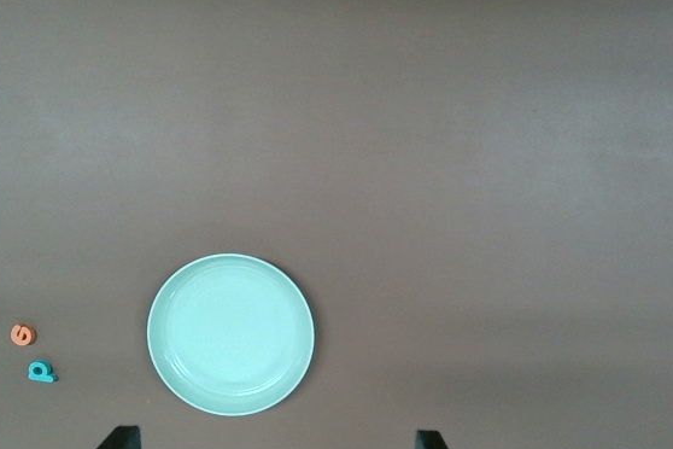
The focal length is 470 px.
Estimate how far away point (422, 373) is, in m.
0.58
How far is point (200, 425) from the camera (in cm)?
59.7
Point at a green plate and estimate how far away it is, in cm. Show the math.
Position in the image: (230, 333)
Edge pixels: (147, 334), (315, 334)
Size in pixels = 315 − 147 = 168 px
Actual size ≈ 20.1 cm
Depth = focal length × actual size ÷ size in pixels = 470 × 20.1 ÷ 168 = 56.2 cm
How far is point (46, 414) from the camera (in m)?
0.60
